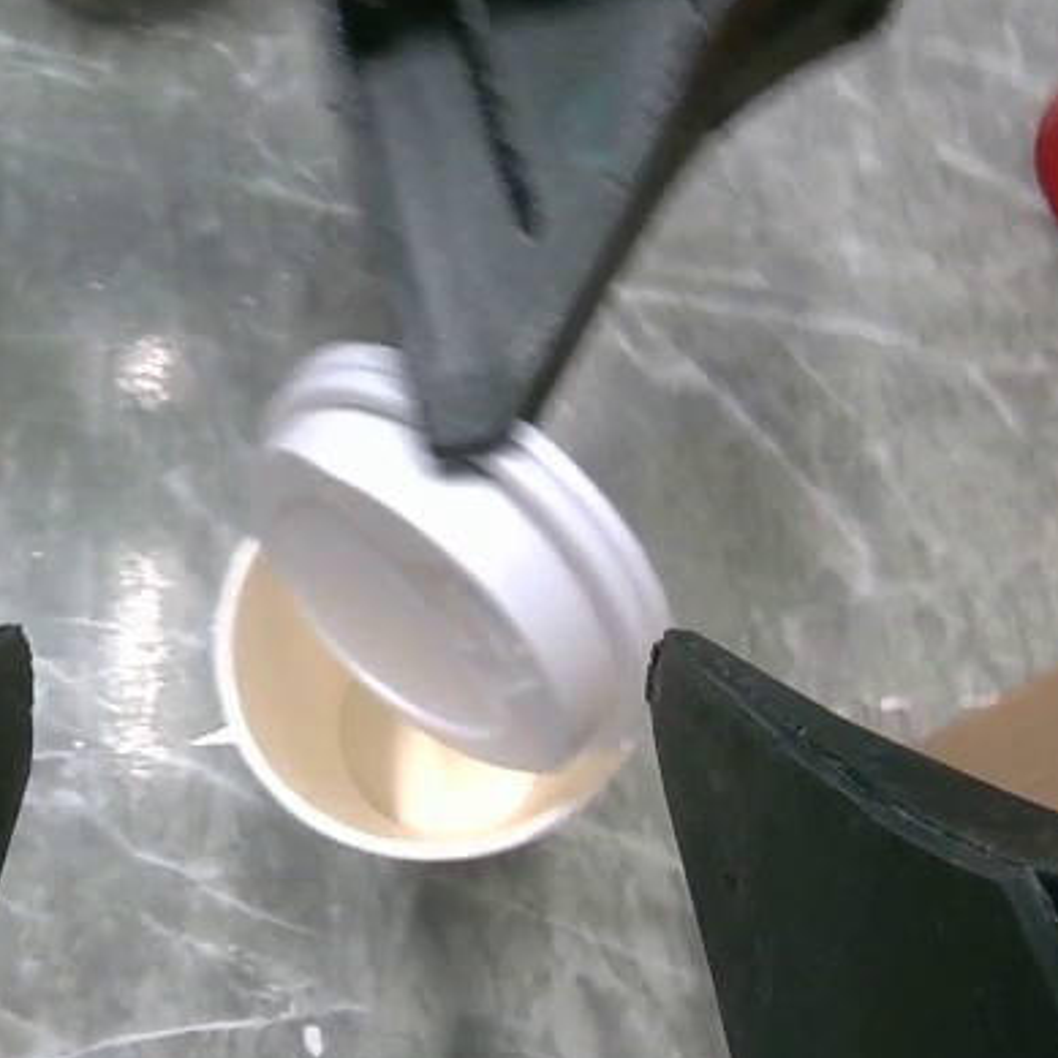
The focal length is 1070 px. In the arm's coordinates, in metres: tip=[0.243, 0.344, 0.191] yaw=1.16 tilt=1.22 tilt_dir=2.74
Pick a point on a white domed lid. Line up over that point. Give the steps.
White domed lid: at (488, 596)
Going straight down, the gripper lands at: (385, 787)
Error right in the picture ≈ 0.022 m
Error up in the picture ≈ 0.011 m
Picture right, in the arm's axes = (cos(yaw), sin(yaw)) = (cos(1.16), sin(1.16)) = (0.399, 0.917)
Picture up, in the arm's axes = (-sin(yaw), cos(yaw)) = (-0.917, 0.399)
Move = error right · picture right + error up · picture up = 0.022 · (0.399, 0.917) + 0.011 · (-0.917, 0.399) = (-0.001, 0.025) m
Goal = tip + move = (0.243, 0.344) + (-0.001, 0.025) = (0.242, 0.369) m
Length of the move = √((-0.001)² + 0.025²) = 0.025 m
Already lined up (within 0.02 m)? 0.025 ≥ 0.02, so no
